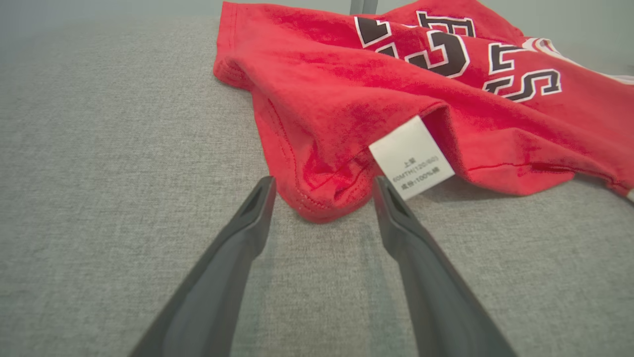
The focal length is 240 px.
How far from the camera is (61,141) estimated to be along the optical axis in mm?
148

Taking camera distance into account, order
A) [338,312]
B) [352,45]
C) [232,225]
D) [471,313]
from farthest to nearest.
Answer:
[352,45], [338,312], [232,225], [471,313]

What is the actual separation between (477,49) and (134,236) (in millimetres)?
265

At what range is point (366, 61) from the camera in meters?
0.177

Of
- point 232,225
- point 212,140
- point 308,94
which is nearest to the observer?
point 232,225

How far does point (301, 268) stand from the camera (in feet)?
0.366

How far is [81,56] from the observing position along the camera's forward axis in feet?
0.718

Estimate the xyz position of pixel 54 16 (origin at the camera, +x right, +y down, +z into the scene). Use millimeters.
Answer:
(-635, -374, 540)

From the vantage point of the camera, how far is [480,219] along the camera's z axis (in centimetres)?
13.1

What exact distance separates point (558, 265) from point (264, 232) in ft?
0.495

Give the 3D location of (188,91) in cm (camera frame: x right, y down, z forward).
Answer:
(-9.7, -6.0, 18.3)

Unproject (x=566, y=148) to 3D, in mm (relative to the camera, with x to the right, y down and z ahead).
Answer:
(167, -15, 155)

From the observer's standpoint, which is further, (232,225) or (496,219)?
(496,219)

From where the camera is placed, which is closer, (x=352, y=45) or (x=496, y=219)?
(x=496, y=219)

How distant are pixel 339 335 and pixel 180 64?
0.233m

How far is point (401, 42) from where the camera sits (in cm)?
20.8

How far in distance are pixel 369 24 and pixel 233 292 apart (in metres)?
0.236

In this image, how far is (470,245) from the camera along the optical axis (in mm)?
122

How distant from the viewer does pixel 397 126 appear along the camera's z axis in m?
0.111

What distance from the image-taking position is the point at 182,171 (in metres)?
0.138

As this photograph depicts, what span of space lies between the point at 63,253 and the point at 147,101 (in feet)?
0.365

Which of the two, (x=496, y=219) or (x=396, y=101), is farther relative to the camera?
(x=496, y=219)

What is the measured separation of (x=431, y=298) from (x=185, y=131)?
0.160m
